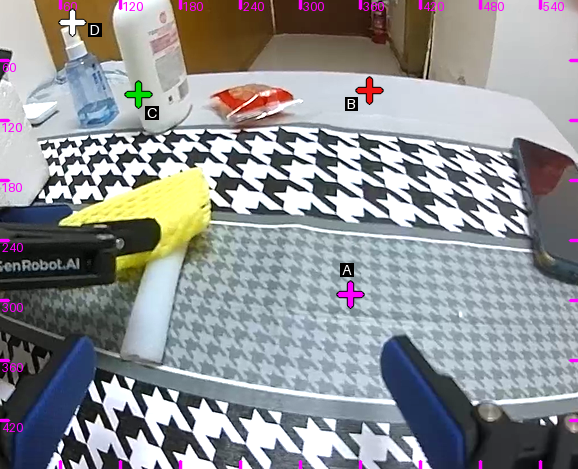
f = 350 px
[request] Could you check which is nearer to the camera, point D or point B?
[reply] Point B.
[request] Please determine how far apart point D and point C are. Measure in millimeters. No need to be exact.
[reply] Roughly 1386 millimetres.
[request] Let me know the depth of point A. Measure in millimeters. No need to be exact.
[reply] Roughly 184 millimetres.
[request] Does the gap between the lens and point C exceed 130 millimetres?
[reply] Yes.
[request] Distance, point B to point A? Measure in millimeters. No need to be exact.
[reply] Roughly 276 millimetres.
